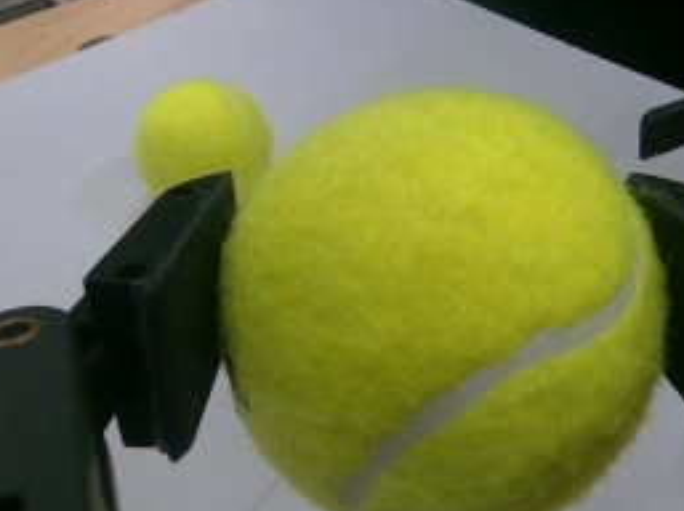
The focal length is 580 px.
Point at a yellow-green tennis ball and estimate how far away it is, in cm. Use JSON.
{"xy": [443, 286], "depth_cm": 5.6}
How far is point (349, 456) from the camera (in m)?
0.061
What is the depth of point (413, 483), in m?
0.061
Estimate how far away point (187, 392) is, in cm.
8.3
